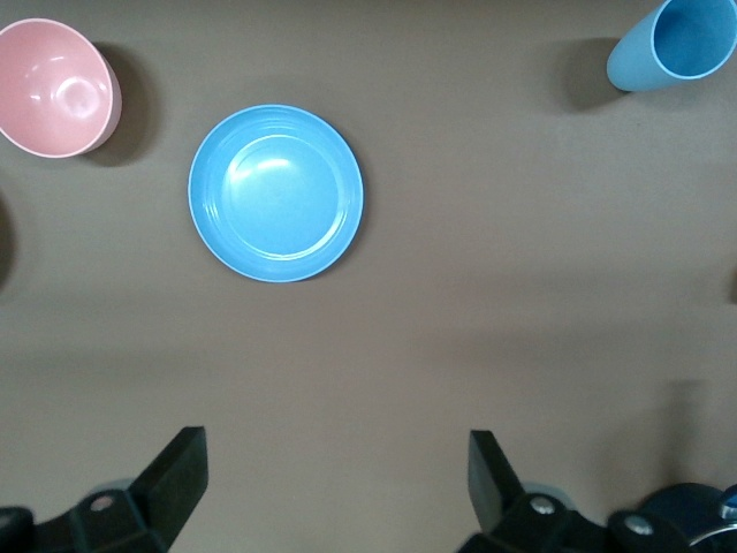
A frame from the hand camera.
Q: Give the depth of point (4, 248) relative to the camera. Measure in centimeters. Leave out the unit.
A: 54.4
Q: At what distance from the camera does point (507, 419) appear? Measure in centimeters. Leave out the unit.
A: 58.0
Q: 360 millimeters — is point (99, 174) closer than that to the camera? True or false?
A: false
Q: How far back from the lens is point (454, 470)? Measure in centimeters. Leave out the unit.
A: 59.5
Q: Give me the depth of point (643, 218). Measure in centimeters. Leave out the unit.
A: 53.1
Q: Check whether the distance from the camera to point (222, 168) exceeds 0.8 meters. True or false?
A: false
